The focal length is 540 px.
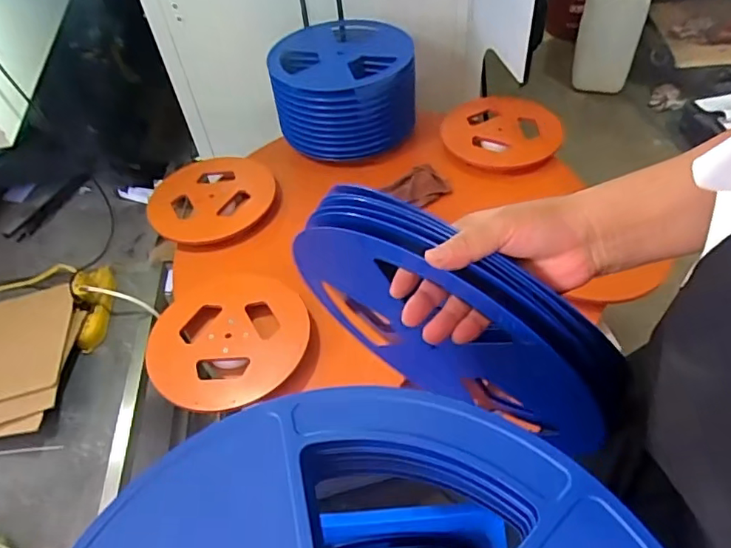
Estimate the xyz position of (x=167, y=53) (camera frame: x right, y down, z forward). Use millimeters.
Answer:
(-499, -556, 1361)

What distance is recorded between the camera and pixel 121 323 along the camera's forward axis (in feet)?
3.491

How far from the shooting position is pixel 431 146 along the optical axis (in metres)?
1.263

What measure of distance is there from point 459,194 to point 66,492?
920 mm

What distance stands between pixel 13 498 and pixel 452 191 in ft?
3.198

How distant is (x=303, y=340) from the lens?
3.093ft

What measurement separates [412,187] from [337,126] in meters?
0.223

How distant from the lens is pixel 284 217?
53.94 inches

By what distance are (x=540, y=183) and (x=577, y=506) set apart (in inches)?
42.12

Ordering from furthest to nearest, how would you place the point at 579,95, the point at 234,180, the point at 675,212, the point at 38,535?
the point at 579,95
the point at 234,180
the point at 38,535
the point at 675,212

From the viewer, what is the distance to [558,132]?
4.050 ft

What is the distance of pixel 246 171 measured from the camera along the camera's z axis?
4.053ft

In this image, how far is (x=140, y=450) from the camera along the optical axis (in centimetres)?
87.3

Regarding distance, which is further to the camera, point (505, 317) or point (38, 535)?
point (38, 535)

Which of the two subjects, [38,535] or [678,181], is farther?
[38,535]

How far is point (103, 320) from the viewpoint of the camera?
3.450 feet

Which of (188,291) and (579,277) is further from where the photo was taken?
(188,291)

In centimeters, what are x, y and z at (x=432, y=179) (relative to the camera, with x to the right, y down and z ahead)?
(14.7, -20.6, 118.0)

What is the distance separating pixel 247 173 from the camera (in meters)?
1.231

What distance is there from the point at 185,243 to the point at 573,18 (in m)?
2.253

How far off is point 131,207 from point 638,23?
2.069 meters

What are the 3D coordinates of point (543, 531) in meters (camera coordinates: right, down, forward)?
(0.084, 0.122, 0.255)

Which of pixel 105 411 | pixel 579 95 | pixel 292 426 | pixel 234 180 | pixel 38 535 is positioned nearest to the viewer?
pixel 292 426
